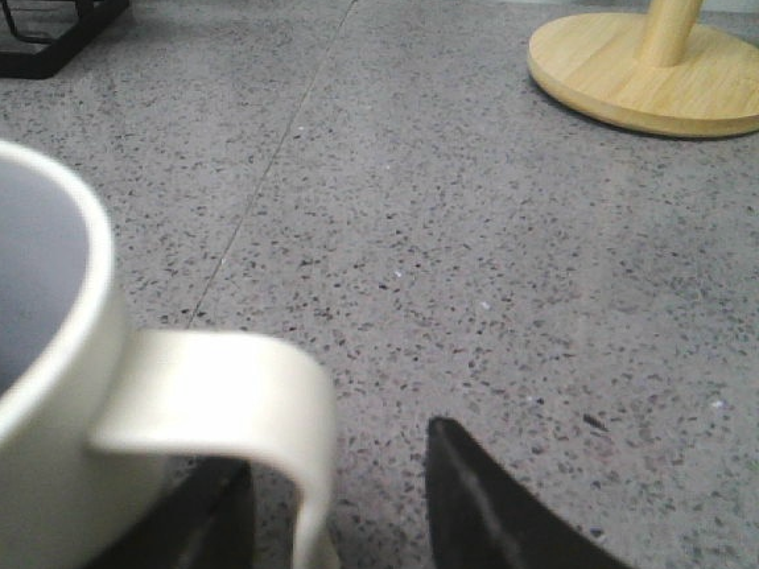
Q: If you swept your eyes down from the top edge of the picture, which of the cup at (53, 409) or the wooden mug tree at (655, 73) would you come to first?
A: The wooden mug tree.
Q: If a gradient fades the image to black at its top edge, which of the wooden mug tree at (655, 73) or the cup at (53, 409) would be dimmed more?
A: The wooden mug tree.
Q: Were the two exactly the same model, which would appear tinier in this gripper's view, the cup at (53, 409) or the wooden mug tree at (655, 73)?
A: The wooden mug tree.
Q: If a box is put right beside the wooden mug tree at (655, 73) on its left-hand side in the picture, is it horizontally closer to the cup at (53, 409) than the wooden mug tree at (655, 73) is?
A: Yes.
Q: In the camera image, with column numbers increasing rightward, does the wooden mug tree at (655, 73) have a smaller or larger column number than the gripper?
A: Larger.
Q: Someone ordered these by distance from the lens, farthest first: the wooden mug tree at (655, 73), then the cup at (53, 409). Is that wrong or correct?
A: Correct.
